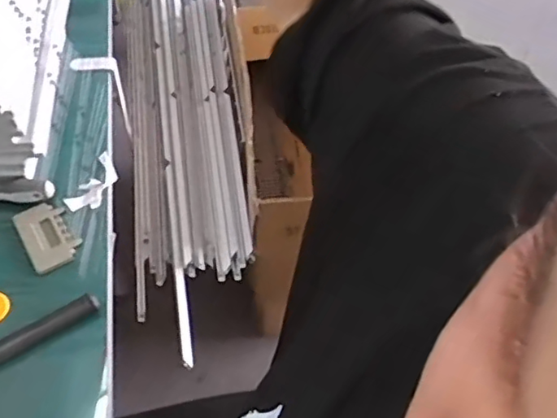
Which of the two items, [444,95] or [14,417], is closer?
[444,95]

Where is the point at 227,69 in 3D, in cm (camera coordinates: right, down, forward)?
(-9.3, -25.3, 104.6)

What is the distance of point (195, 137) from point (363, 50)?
2.139 ft

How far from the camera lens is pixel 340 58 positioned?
0.34 meters

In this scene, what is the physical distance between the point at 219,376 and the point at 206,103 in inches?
27.08

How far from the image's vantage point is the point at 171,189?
2.993 feet

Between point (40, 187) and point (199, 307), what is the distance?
710 mm

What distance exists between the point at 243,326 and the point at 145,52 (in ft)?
2.13

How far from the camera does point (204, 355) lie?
1.36 m

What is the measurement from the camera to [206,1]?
1.15 meters

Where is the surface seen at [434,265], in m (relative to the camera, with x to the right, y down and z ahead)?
(0.104, 0.038, 0.386)

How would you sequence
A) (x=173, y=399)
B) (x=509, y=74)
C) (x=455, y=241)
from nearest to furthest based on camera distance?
(x=509, y=74) < (x=455, y=241) < (x=173, y=399)

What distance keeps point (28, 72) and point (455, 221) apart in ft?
1.79

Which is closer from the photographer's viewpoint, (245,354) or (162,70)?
(162,70)

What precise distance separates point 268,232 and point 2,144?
0.36m

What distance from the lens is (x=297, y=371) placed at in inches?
17.38

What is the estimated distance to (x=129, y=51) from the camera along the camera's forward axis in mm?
1084

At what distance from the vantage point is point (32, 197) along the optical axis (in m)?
0.67

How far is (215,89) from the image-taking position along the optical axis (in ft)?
3.36

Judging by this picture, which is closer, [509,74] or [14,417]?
[509,74]

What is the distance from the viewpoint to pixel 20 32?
24.69 inches

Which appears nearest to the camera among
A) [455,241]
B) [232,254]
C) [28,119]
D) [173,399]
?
[455,241]

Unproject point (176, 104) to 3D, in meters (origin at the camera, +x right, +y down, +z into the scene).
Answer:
(-0.176, -0.181, 0.994)
